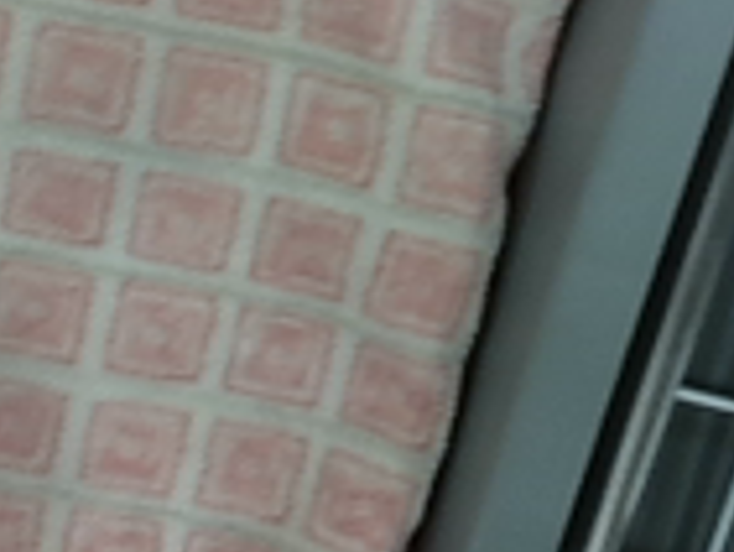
Q: How far is it from the point at x=715, y=195 over to the point at x=382, y=544?
A) 9 cm B) 4 cm C) 19 cm D) 40 cm
A: A)
Q: I wonder if the point at x=705, y=502 is further away from the camera than the point at x=382, y=544.
A) Yes B) No
A: A)
Q: What's the distance to the point at x=59, y=538 from the camera position?
A) 20 cm B) 44 cm C) 30 cm
A: C)
Q: Estimate the real-world distance between the point at x=59, y=538 and the point at x=481, y=309.
A) 15 cm B) 9 cm
A: B)
